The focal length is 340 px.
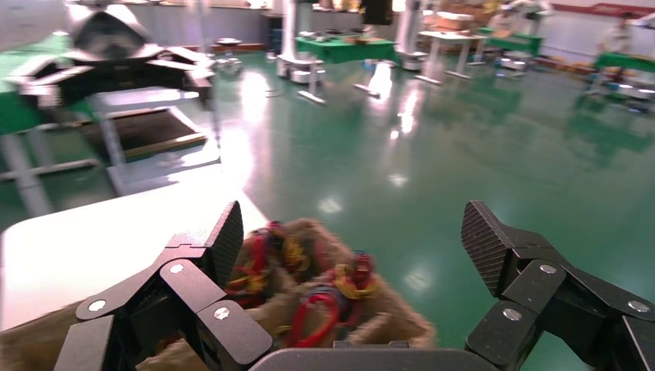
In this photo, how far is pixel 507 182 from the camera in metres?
2.682

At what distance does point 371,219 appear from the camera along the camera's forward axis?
208.9cm

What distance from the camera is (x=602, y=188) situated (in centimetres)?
272.8

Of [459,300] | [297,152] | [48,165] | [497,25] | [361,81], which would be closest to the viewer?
[459,300]

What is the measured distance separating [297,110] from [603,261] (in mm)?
2881

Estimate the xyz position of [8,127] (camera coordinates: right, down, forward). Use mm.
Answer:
(-1068, -203, 1110)

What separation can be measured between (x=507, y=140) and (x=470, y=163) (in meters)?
0.892

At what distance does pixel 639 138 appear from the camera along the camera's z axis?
3851 millimetres

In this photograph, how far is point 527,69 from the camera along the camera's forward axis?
21.752ft

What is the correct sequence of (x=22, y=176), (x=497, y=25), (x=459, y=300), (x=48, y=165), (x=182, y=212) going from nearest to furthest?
(x=182, y=212)
(x=22, y=176)
(x=459, y=300)
(x=48, y=165)
(x=497, y=25)

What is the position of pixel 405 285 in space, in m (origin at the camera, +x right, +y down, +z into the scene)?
(0.367, 0.475, 1.654)

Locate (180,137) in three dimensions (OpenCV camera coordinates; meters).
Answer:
(-0.803, -0.273, 1.796)

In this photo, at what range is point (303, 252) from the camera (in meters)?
0.530

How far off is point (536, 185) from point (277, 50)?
14.683 ft

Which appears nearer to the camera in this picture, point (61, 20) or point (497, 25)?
point (61, 20)

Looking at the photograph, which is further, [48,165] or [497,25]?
[497,25]

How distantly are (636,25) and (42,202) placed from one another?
811.1cm

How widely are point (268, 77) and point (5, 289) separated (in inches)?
169.28

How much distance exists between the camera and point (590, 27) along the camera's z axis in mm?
6194

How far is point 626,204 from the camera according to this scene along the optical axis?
8.338 ft

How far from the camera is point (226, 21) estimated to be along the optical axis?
5.376 metres

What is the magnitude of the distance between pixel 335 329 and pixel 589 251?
228.6cm

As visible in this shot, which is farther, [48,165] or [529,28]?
[529,28]
